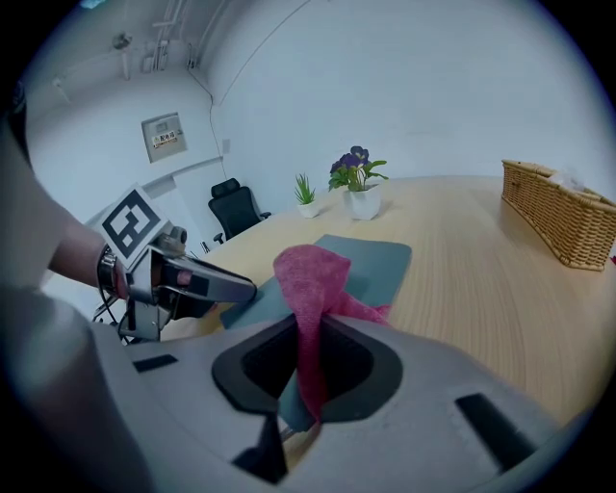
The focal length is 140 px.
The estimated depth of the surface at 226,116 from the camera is 133.3 centimetres.
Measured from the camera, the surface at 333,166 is 31.4 centimetres away.
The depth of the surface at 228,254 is 38.4 centimetres.
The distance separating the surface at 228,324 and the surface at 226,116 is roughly 224.8 centimetres.
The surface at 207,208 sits 164.3 centimetres from the camera.
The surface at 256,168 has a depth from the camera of 147.0 centimetres.
